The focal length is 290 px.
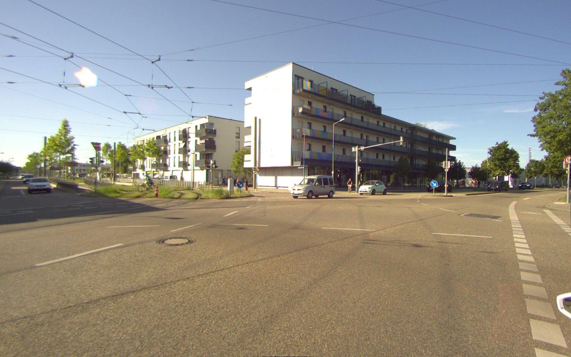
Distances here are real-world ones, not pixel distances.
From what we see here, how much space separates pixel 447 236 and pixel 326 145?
37587 mm

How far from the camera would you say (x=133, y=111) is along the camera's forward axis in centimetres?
2014

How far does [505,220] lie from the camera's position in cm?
1028

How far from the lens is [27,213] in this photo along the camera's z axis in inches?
440

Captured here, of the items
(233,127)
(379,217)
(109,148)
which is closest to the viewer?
(379,217)

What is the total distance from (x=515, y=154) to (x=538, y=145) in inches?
1664

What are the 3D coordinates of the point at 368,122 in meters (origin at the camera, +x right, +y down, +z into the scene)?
(14.52, -10.06, 52.42)

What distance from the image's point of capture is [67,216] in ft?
35.5

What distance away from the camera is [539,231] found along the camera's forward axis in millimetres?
8227

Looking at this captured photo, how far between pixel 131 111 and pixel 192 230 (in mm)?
16545

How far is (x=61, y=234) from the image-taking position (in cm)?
691

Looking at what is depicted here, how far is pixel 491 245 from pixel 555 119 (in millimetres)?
33848

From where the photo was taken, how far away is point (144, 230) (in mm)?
7298

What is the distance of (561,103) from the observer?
1126 inches

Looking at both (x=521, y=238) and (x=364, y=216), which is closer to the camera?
(x=521, y=238)

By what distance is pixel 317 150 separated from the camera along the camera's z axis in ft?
141

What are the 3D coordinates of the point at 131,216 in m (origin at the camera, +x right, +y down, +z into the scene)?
(-5.57, 1.24, 10.46)

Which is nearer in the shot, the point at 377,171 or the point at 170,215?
the point at 170,215

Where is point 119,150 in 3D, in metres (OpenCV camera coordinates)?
(-37.22, -6.41, 64.74)

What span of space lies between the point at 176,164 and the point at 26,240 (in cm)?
6524

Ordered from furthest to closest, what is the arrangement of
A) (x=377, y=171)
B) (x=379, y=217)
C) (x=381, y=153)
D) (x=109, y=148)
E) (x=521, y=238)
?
(x=109, y=148) > (x=381, y=153) > (x=377, y=171) > (x=379, y=217) > (x=521, y=238)

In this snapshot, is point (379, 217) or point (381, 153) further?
point (381, 153)

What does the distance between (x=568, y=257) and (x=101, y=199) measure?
21.0 meters
